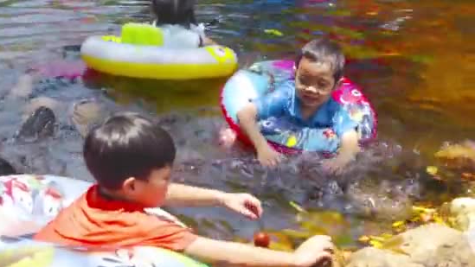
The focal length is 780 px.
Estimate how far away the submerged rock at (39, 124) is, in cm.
477.7
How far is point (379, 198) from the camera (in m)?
4.246
